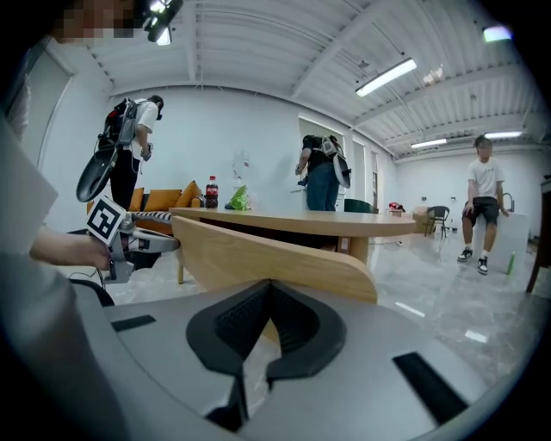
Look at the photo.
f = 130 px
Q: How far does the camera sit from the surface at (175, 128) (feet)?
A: 5.3
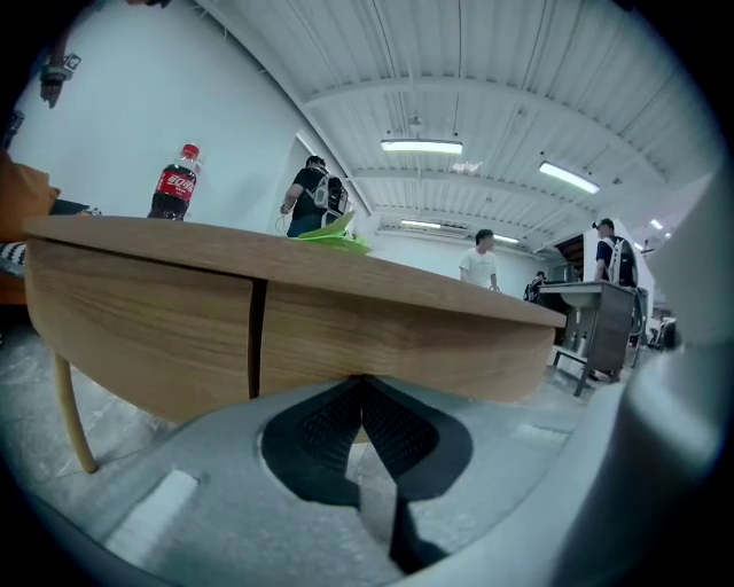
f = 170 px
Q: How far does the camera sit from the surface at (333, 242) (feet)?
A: 0.6
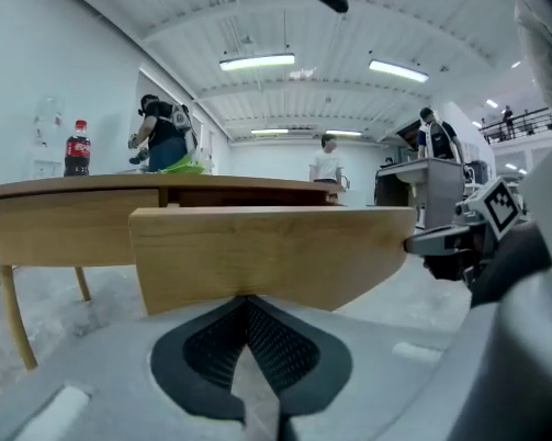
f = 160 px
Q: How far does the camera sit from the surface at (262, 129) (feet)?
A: 16.2
